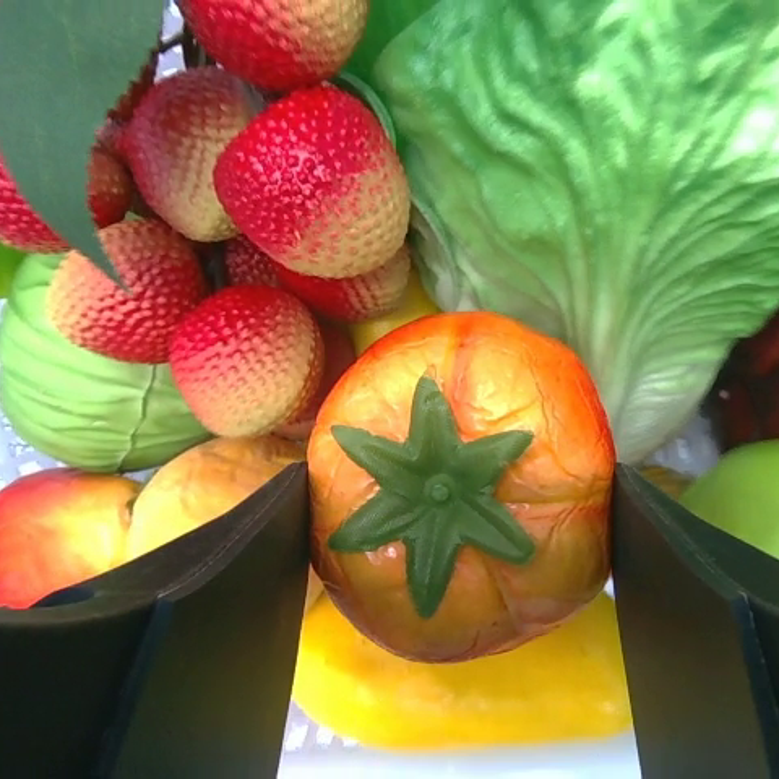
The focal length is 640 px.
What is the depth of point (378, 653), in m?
0.181
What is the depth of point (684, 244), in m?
0.144
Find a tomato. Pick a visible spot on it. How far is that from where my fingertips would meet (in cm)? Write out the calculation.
Where the fingertips would meet: at (465, 478), depth ≈ 14.9 cm
Tomato: at (461, 450), depth ≈ 11.9 cm
Forward = object depth - fingertip depth = 11.9 - 14.9 = -3.0 cm
Right of the fingertips ≈ 0.0 cm
Down from the fingertips ≈ -0.9 cm
Total distance = sqrt(forward^2 + right^2 + down^2) = sqrt((-3.0)^2 + 0.0^2 + (-0.9)^2) = 3.1 cm
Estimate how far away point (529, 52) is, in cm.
12.8
